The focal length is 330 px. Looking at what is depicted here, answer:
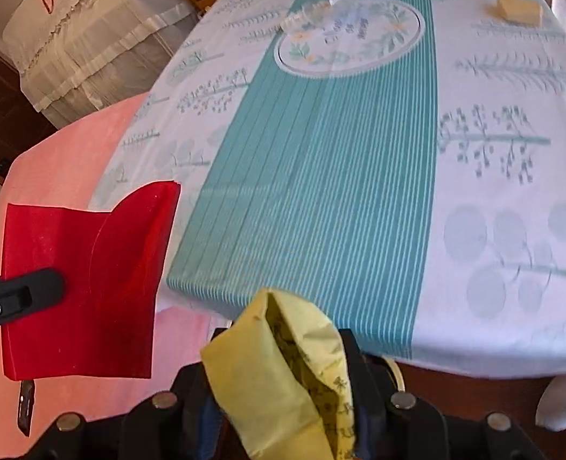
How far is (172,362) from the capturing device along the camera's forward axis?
1.728 feet

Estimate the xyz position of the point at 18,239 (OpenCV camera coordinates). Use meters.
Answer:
(-0.133, 0.002, 0.126)

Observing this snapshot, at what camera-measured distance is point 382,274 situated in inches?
8.87

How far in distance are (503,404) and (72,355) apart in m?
0.882

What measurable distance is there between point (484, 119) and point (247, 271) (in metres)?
0.249

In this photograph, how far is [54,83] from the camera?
1.502 metres

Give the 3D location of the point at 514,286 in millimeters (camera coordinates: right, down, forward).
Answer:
(156, 36, 181)

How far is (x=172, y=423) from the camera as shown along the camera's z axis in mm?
69

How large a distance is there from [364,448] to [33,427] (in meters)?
0.897

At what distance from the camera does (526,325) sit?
0.544 ft

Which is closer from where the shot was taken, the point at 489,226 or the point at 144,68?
the point at 489,226

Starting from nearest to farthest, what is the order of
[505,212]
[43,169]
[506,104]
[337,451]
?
[337,451], [505,212], [506,104], [43,169]

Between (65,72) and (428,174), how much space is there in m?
1.973

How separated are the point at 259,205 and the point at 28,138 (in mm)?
3389

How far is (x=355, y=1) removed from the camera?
40.0 centimetres

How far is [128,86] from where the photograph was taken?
1.450 m

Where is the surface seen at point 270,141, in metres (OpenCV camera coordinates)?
(-0.013, -0.091, 0.330)

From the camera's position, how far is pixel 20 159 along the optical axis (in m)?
1.371

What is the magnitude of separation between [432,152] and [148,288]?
9.25 inches

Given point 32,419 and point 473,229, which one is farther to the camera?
point 32,419

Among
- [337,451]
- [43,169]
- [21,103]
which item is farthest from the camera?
[21,103]

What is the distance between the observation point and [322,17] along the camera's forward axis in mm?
407
